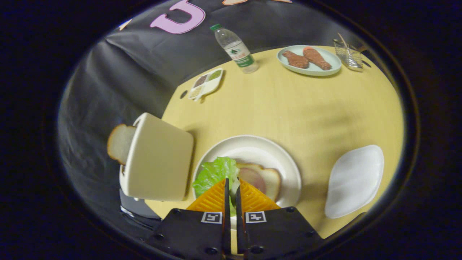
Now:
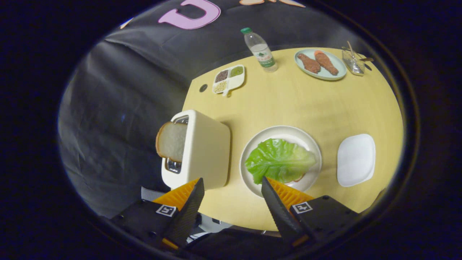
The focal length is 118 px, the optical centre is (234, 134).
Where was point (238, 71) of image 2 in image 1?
[216, 74]
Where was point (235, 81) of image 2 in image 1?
[210, 85]
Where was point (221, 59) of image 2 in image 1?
[208, 65]
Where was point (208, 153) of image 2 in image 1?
[156, 162]
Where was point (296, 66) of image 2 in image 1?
[280, 64]
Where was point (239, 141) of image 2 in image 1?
[201, 152]
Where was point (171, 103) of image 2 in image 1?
[155, 109]
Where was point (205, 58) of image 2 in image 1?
[192, 63]
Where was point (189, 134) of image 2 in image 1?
[135, 137]
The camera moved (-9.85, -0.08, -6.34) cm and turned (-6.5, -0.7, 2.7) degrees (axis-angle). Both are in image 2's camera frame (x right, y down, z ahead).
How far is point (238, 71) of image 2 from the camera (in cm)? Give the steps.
Same point in image 1: (216, 74)
Lens distortion: too large to triangulate
Estimated depth ≈ 45.6 cm
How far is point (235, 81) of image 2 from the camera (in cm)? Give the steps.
Same point in image 1: (210, 85)
Lens distortion: too large to triangulate
Estimated depth ≈ 44.1 cm
